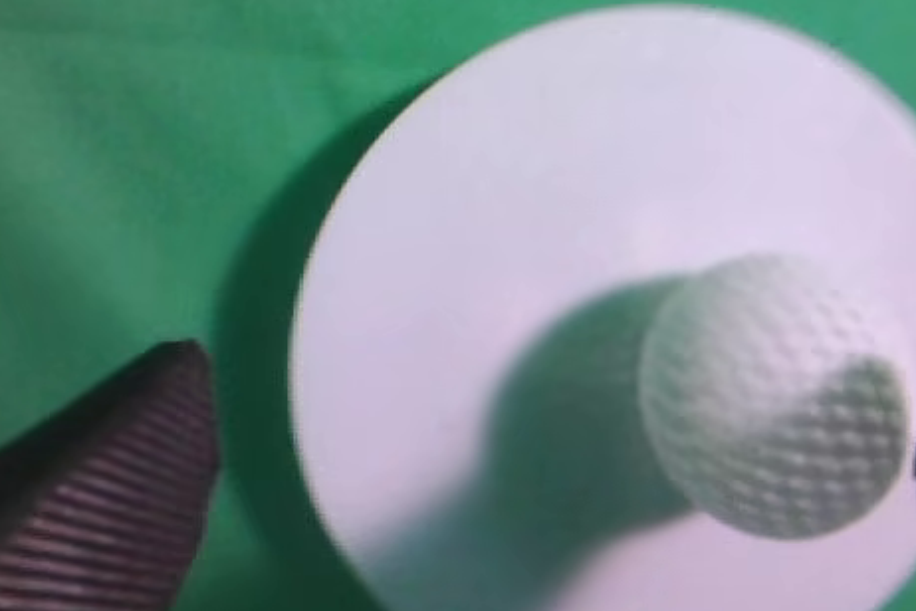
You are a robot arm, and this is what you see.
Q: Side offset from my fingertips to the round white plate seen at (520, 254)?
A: left: 0.9 centimetres
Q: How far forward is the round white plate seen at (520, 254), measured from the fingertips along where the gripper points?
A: ~5.3 centimetres
